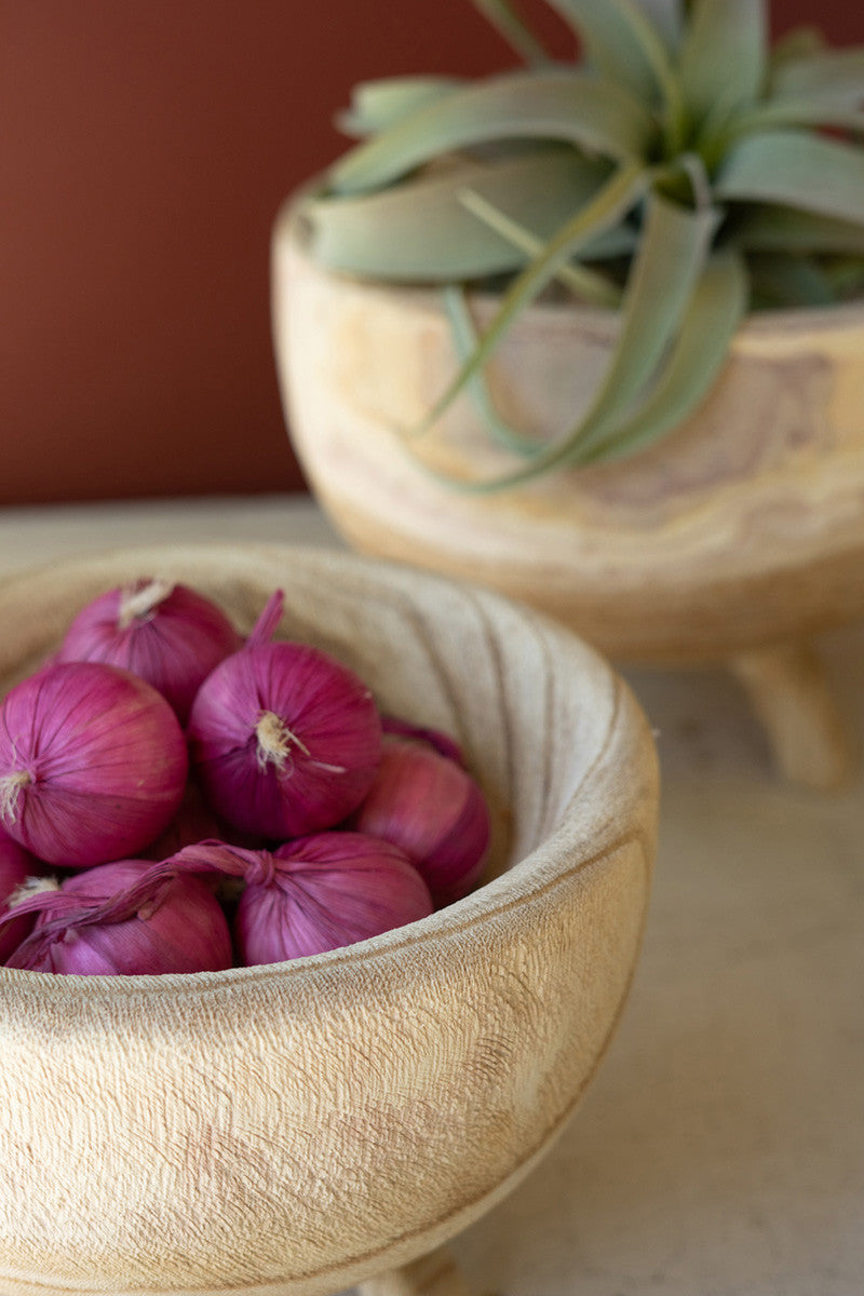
The green succulent leaf seen at <502, 119> lies at a distance from the red onion seen at <313, 892> of about 13.7 inches.
A string stretched from point <744, 179> to point <470, 1031> would measure 15.3 inches.
Relative to the camera, the green succulent leaf seen at <502, 119> sits at a depth of 30.1 inches.
Of point <470, 1031> and point <253, 71>, the more remote from the camera is point <253, 71>.
Straight-line distance, point <253, 71> to point <102, 1015>: 25.6 inches.
Taking point <102, 1015> as the reference, point <744, 179> is farther away by 11.1 inches.
